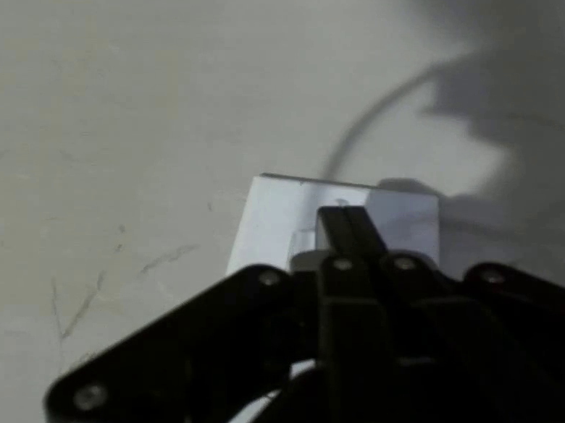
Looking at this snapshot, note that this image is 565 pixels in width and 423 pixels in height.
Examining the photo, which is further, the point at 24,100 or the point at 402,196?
the point at 24,100

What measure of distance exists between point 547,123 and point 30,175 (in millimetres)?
265

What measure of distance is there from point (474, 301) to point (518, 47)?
0.26 meters

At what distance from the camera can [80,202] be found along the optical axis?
0.25 metres

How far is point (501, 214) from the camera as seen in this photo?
0.796 ft

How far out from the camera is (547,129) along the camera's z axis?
27.6 centimetres

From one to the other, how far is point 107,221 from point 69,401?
16.8 centimetres

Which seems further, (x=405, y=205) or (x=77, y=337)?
(x=405, y=205)

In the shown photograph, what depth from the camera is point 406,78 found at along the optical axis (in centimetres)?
30.5

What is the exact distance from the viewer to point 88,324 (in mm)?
211

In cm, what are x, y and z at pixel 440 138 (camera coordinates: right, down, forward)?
(7.9, -3.7, 27.3)

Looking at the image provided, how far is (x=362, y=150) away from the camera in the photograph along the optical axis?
0.27 m

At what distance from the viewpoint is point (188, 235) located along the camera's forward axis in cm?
23.7

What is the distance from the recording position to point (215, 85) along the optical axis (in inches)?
11.98

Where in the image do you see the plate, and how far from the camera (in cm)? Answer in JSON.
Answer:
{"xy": [266, 220], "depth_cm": 24.1}

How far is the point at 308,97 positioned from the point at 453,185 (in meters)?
0.09

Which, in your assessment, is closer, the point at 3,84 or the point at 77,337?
the point at 77,337

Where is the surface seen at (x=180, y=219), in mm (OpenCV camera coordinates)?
(-47, 4, 243)
